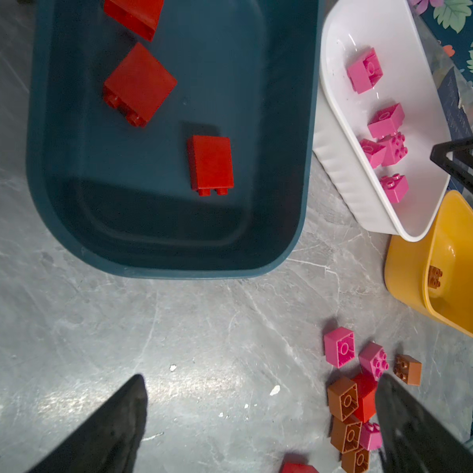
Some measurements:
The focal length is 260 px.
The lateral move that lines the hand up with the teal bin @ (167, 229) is 0.079 metres left.
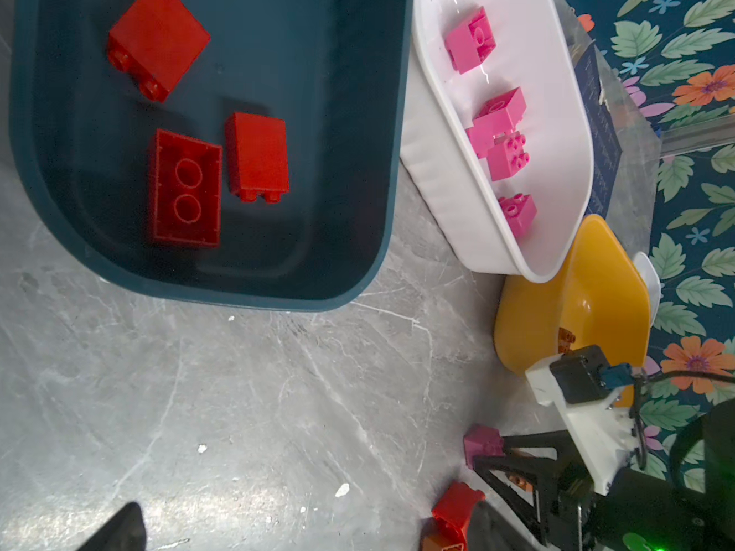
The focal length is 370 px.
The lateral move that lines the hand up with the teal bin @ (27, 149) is 0.087 metres left.
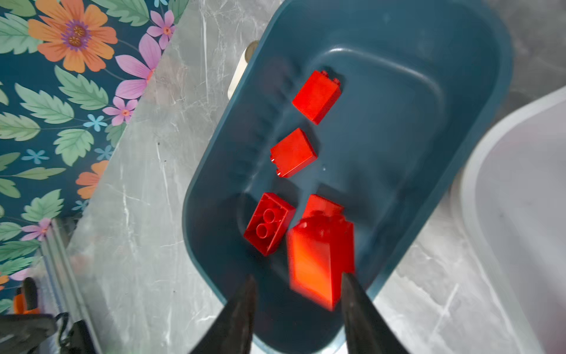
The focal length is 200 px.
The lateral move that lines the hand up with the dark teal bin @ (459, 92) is 0.113 metres right.
